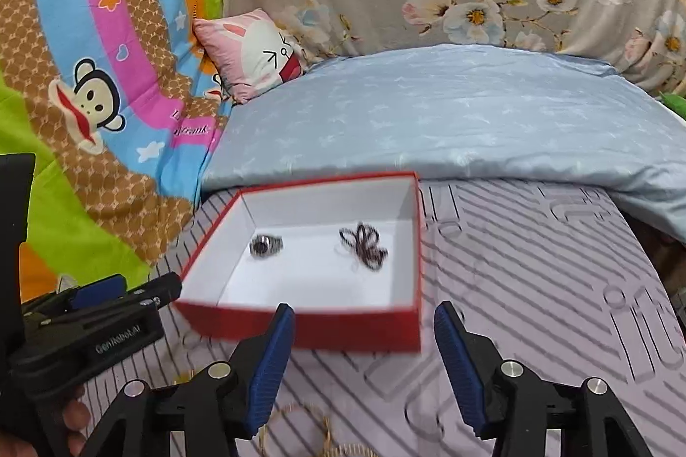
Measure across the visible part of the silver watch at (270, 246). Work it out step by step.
Actual span: about 4.2 cm
Opposite edges: (249, 246), (283, 246)
Apparent span = 283 - 249 = 34 px
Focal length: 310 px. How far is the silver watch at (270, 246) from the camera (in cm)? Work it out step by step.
Distance from the camera = focal length * actual span / apparent span = 310 * 4.2 / 34 = 38.3 cm
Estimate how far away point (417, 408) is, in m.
0.204
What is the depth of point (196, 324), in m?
0.261
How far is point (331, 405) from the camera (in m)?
0.217
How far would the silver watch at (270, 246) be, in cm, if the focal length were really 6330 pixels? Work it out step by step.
Distance from the camera = focal length * actual span / apparent span = 6330 * 4.2 / 34 = 781.9 cm
